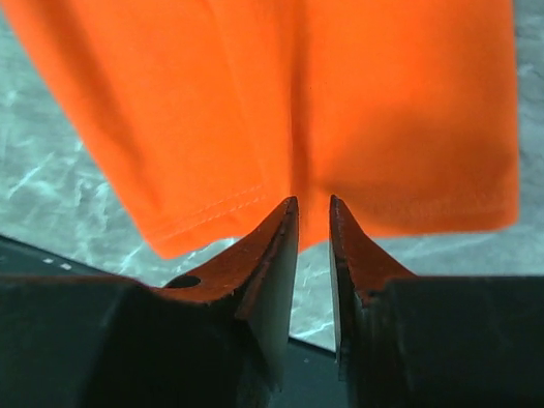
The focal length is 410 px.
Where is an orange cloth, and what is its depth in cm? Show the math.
Pixel: (239, 60)
Edge pixels: (48, 83), (515, 83)
Span in pixels = 515 - 48 = 467 px
Real span: about 19.3 cm
Depth = focal length * real span / span in pixels = 410 * 19.3 / 467 = 16.9 cm
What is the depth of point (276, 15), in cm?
15.0
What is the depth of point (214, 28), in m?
0.161
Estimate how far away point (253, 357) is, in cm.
6.8
